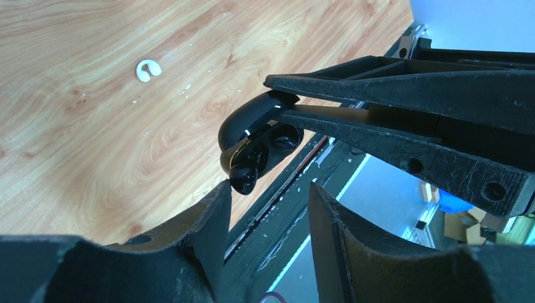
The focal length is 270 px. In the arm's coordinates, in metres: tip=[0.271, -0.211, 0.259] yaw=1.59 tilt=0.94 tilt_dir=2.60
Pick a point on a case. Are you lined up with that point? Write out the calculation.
Case: pixel (250, 119)
Spot straight below the gripper: (155, 145)
Offset right in the image: about -0.013 m, after correcting for the viewing angle (in raw pixels, the point is right of the landing spot)
Offset up in the image: about 0.036 m
Image right, in the arm's axes = (cos(yaw), sin(yaw)) = (cos(1.59), sin(1.59)) = (-0.019, 1.000)
Image up, in the arm's axes = (-sin(yaw), cos(yaw)) = (-1.000, -0.019)
Move = offset right * image right + offset up * image up = -0.013 * (-0.019, 1.000) + 0.036 * (-1.000, -0.019) = (-0.036, -0.014) m
New position = tip + move = (0.271, -0.211) + (-0.036, -0.014) = (0.235, -0.225) m
Length of the move = sqrt((-0.036)^2 + (-0.014)^2) = 0.039 m
Lined up (within 0.02 m)? 0.039 >= 0.02, so no
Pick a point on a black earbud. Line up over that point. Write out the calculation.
Black earbud: pixel (243, 179)
Spot straight below the gripper: (155, 145)
Offset right in the image: about -0.018 m, after correcting for the viewing angle (in raw pixels, the point is right of the landing spot)
Offset up in the image: about 0.006 m, after correcting for the viewing angle (in raw pixels, the point is below the landing spot)
Image right, in the arm's axes = (cos(yaw), sin(yaw)) = (cos(1.59), sin(1.59)) = (-0.019, 1.000)
Image up, in the arm's axes = (-sin(yaw), cos(yaw)) = (-1.000, -0.019)
Move = offset right * image right + offset up * image up = -0.018 * (-0.019, 1.000) + 0.006 * (-1.000, -0.019) = (-0.006, -0.018) m
New position = tip + move = (0.271, -0.211) + (-0.006, -0.018) = (0.265, -0.229) m
Length of the move = sqrt((-0.006)^2 + (-0.018)^2) = 0.019 m
Lined up before the move (within 0.02 m)? 0.019 < 0.02, so yes
